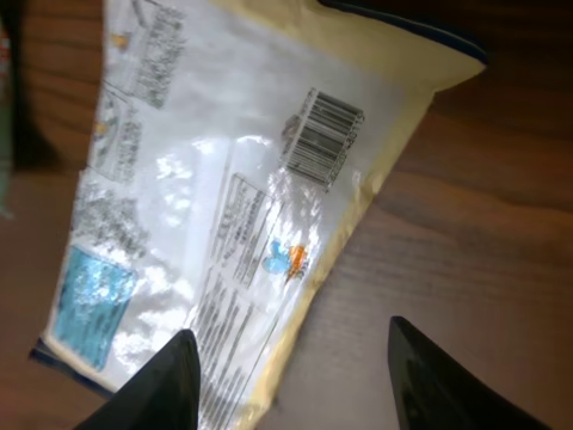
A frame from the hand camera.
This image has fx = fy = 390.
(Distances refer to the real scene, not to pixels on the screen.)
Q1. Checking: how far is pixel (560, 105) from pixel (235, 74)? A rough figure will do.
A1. 0.12 meters

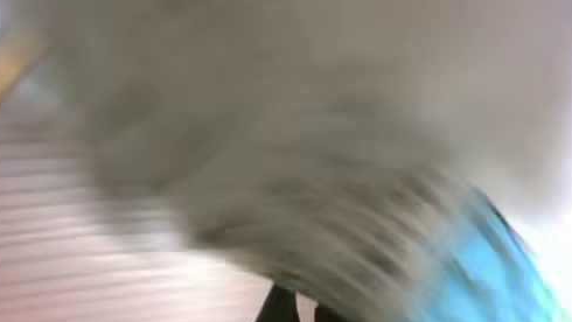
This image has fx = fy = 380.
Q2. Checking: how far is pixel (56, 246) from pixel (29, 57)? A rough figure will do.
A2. 0.04 meters

